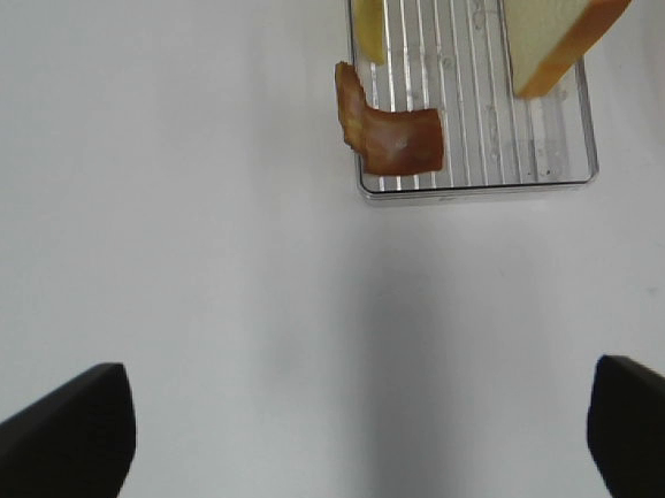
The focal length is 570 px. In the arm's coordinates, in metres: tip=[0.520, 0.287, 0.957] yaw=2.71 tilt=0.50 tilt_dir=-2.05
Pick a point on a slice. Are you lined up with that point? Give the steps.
Slice: pixel (551, 33)
Going straight down, the gripper lands at: (343, 355)
Gap right in the image ≈ 0.110 m
Gap up in the image ≈ 0.176 m
Image right, in the arm's axes = (cos(yaw), sin(yaw)) = (cos(2.71), sin(2.71)) = (-0.908, 0.418)
Image up, in the arm's axes = (-sin(yaw), cos(yaw)) = (-0.418, -0.908)
Move = gap right * image right + gap up * image up = 0.110 * (-0.908, 0.418) + 0.176 * (-0.418, -0.908) = (-0.173, -0.114) m
Target = tip + move = (0.520, 0.287) + (-0.173, -0.114) = (0.347, 0.173) m
Length of the move = sqrt((-0.173)^2 + (-0.114)^2) = 0.207 m
Lined up (within 0.02 m)? 0.207 >= 0.02, so no
